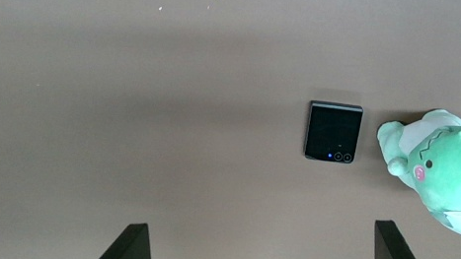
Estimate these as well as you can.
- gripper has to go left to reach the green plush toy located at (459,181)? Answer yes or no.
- no
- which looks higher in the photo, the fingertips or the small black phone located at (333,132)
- the small black phone located at (333,132)
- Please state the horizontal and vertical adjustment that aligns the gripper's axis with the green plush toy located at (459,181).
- 7.0 in to the right; 2.1 in down
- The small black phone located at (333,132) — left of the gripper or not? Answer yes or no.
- no
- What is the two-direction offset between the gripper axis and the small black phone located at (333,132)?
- 3.0 in to the right; 1.6 in down
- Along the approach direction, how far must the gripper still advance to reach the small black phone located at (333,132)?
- approximately 14.3 in
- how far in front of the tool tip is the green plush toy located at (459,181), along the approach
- approximately 7.7 in
